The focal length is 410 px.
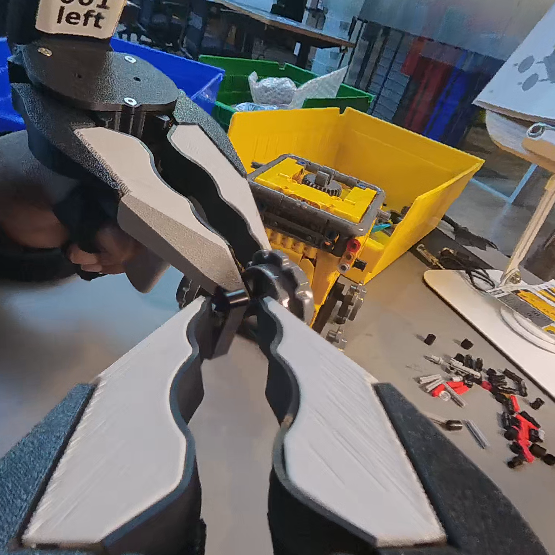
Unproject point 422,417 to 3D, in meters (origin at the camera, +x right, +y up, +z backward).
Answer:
(0.030, -0.030, -0.085)

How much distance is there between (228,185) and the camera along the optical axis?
19.4 cm

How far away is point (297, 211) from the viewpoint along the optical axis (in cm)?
26.4

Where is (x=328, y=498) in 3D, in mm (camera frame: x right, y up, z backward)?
(8, -38, -65)

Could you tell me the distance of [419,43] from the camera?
4964mm

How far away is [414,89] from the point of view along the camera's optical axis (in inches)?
198.15

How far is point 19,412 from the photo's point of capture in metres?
0.204

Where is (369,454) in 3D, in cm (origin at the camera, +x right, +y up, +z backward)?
(1.7, -3.4, -7.5)

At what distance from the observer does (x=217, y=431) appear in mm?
232

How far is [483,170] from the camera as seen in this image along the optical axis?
4490 millimetres

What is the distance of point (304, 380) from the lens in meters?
0.094

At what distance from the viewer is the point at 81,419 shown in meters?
0.077
